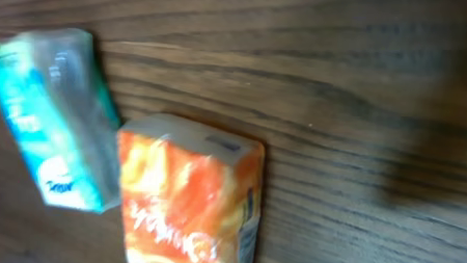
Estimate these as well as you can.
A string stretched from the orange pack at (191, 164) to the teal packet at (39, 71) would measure 69 mm.
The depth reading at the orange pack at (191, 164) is 109 mm.
